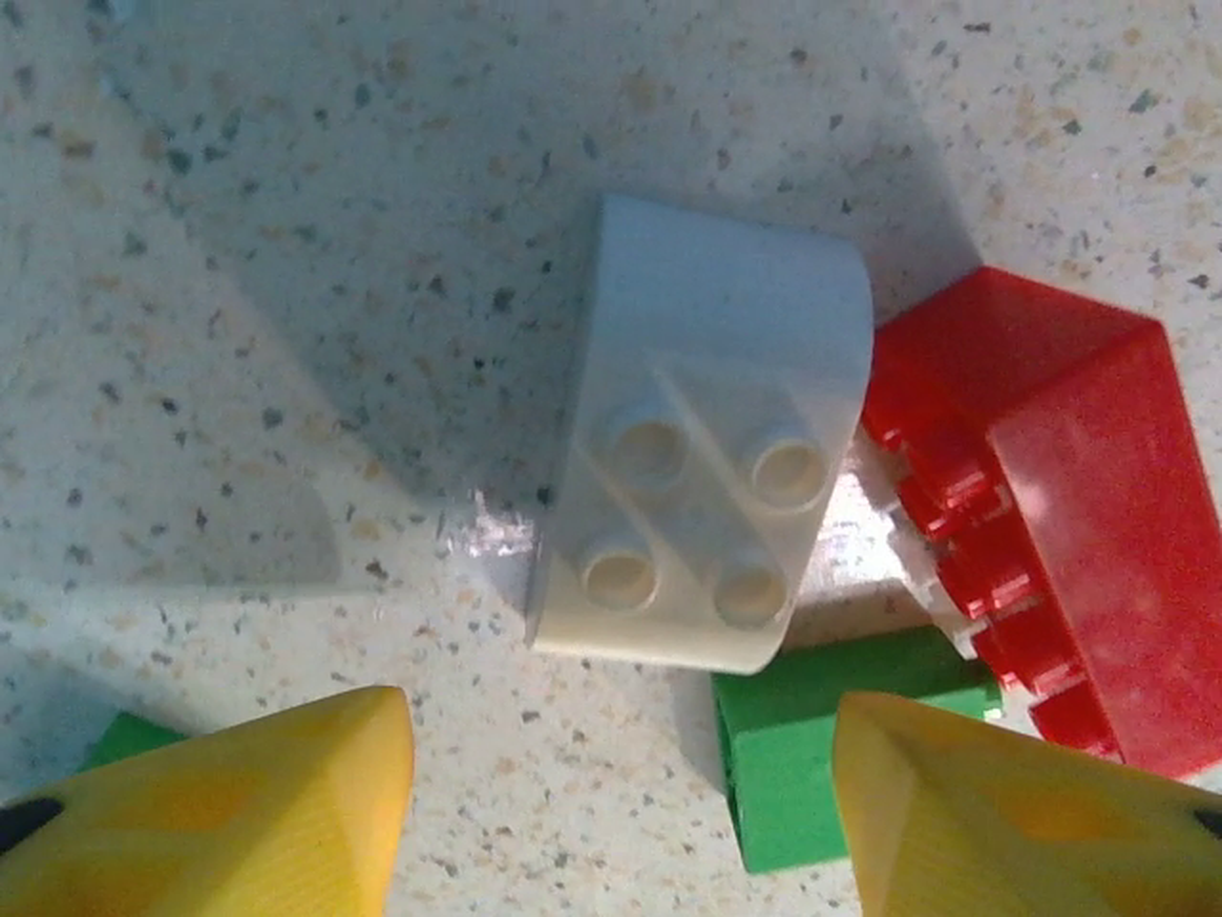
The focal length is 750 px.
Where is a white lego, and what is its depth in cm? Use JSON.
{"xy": [732, 329], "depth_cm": 8.1}
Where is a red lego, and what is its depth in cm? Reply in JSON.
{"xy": [1028, 400], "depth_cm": 7.2}
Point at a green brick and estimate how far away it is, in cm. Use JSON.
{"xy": [778, 711], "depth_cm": 11.0}
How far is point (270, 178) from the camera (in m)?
0.087
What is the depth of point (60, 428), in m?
0.096
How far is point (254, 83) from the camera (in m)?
0.083
